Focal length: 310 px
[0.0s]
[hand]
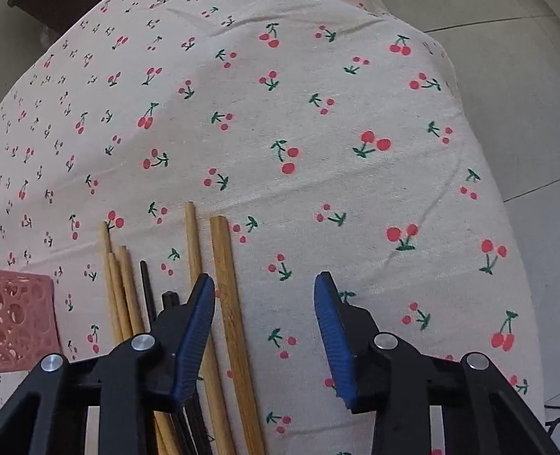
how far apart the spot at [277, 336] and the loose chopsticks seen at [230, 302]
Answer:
27 mm
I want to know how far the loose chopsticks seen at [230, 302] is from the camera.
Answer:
141 mm
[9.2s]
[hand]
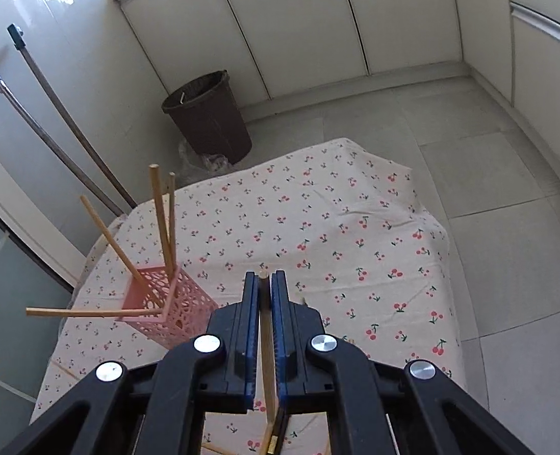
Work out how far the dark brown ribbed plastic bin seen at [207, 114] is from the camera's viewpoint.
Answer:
958 mm
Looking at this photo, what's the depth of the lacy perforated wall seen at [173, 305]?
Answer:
316 mm
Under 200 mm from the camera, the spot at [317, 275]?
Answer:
No
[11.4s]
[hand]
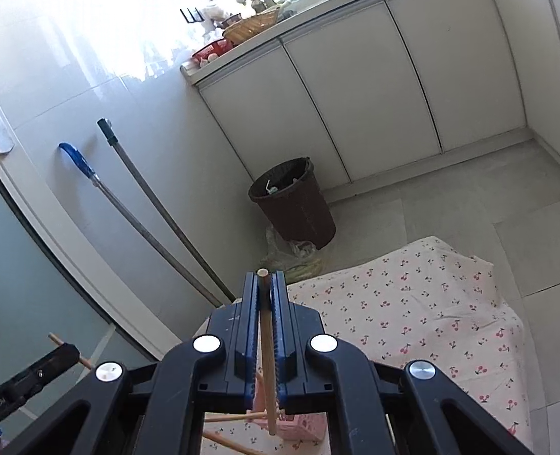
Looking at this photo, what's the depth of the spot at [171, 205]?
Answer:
932 mm
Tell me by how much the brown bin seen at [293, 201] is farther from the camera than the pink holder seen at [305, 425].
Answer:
724 mm
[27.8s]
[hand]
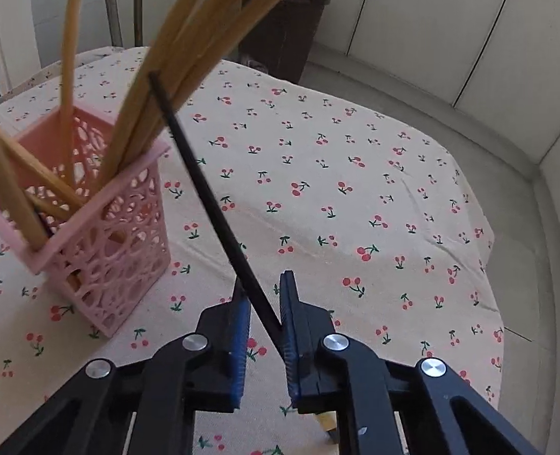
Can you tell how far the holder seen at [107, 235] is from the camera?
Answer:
117 mm
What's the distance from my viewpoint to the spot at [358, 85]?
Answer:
1000 mm
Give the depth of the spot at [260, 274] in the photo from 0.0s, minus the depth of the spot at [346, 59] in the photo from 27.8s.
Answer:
-818 mm
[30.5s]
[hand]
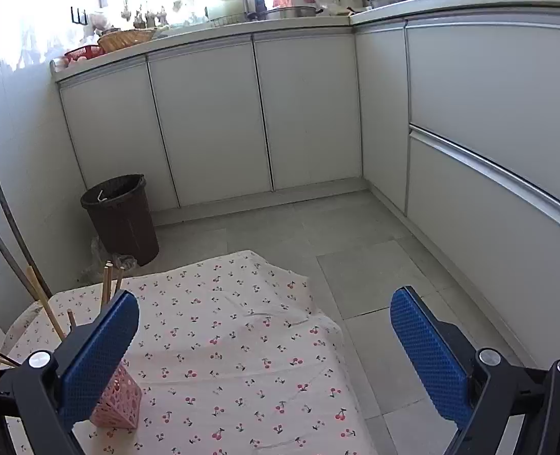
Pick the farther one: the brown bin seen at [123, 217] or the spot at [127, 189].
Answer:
The spot at [127, 189]
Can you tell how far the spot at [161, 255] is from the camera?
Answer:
1162 mm
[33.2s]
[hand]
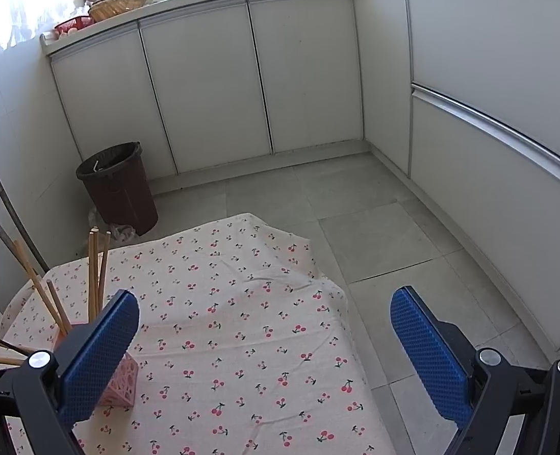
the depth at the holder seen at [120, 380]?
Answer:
316 mm
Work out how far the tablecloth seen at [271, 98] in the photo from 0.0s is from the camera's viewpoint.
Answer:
156 mm
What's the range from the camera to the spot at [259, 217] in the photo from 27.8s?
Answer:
230 mm
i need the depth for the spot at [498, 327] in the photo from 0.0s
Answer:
108 mm
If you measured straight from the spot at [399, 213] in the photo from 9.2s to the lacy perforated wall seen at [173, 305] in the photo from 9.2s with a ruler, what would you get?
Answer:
309 mm
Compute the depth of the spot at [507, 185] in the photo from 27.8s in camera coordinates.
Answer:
860 mm
